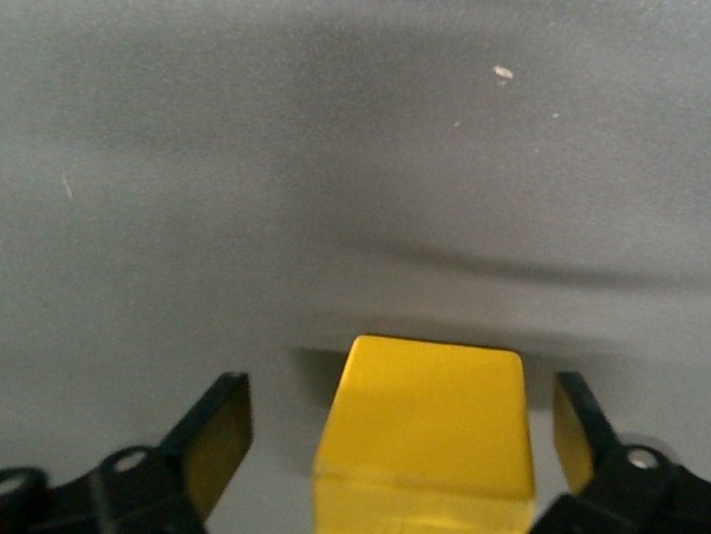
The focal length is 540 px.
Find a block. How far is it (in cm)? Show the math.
Location: (426, 434)
Edge pixels: (322, 434), (530, 434)
Size in the image = 530 - 322 = 208 px
Physical size ≈ 4.9 cm
Depth = focal length × physical size / size in the image = 540 × 4.9 / 208 = 12.7 cm
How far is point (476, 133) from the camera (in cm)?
13.6
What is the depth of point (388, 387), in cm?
13.8
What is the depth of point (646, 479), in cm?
9.9
